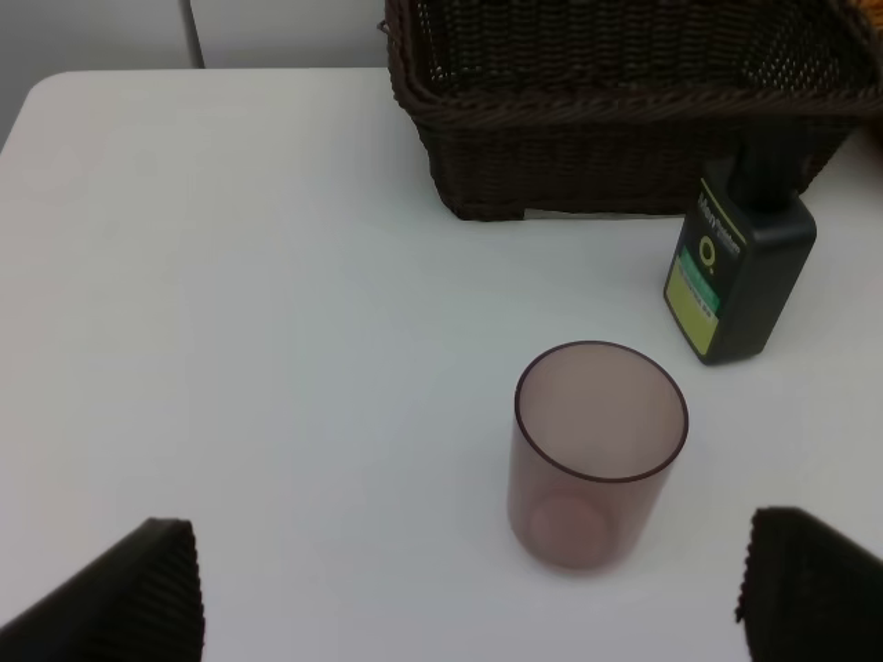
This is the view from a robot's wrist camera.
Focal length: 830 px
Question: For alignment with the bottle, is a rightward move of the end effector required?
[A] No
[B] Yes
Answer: B

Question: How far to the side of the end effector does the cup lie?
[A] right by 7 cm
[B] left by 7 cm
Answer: A

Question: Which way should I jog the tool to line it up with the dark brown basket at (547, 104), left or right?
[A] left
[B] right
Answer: B

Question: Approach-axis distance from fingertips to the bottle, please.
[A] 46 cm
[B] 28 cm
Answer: B

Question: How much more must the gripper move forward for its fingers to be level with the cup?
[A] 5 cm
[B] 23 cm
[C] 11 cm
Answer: B

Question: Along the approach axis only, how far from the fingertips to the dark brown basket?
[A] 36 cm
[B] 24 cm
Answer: A

